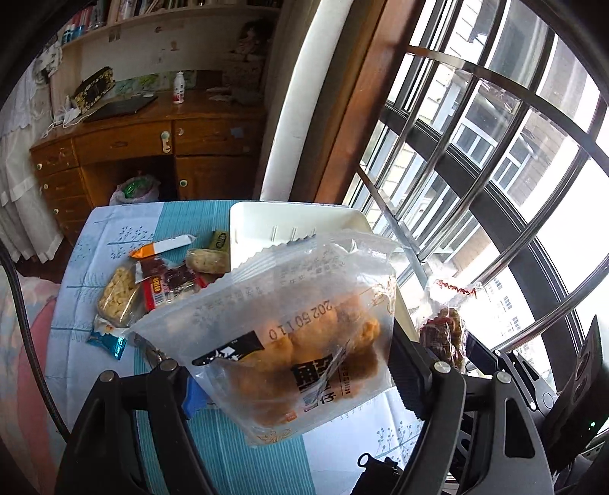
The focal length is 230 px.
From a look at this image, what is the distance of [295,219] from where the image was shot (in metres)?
0.415

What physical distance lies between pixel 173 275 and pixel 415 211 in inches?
18.61

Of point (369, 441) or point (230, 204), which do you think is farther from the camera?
point (230, 204)

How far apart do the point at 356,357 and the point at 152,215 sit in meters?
0.484

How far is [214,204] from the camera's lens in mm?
470

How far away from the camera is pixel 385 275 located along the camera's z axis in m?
0.080

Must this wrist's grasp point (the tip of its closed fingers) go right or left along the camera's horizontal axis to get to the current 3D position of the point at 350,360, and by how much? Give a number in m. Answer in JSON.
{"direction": "right", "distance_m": 0.018}

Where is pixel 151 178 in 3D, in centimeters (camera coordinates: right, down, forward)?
(-84.3, -44.2, 105.3)

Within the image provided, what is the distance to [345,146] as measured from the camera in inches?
23.13

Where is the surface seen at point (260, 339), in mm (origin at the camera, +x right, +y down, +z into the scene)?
(-14, 28, 76)

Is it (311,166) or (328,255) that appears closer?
(328,255)

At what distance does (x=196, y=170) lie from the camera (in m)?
0.819

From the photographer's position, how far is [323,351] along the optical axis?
0.254 feet

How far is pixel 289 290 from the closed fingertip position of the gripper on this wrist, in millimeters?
63

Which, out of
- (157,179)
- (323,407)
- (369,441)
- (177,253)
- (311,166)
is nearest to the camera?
(323,407)

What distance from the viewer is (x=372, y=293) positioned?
0.252 feet

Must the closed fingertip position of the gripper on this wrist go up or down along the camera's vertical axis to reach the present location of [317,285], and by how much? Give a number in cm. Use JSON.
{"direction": "up", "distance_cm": 2.7}

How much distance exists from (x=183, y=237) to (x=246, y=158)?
0.595 metres

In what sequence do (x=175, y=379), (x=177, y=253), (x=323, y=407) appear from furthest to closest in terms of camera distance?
(x=177, y=253)
(x=323, y=407)
(x=175, y=379)

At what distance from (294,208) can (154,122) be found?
68.2 centimetres

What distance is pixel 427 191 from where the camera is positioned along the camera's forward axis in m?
0.424

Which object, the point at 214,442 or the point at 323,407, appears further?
the point at 214,442

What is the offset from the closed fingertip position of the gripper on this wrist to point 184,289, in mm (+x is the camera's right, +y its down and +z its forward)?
(-159, 7, 155)

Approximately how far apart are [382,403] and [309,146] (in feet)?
2.226

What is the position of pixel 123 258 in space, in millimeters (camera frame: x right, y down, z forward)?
(-326, 0, 337)

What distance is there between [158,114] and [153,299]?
756mm

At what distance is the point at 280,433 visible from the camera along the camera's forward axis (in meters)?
0.089
